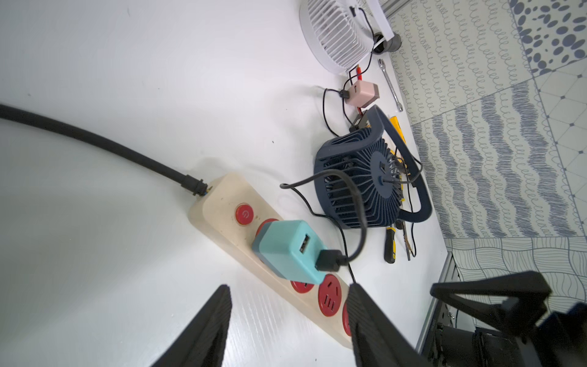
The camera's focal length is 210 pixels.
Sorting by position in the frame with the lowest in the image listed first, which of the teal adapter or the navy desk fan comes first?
the teal adapter
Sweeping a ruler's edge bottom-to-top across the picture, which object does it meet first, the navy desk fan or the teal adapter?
the teal adapter
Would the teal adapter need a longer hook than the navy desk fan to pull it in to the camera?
no
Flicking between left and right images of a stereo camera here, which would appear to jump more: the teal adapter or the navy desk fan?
the teal adapter
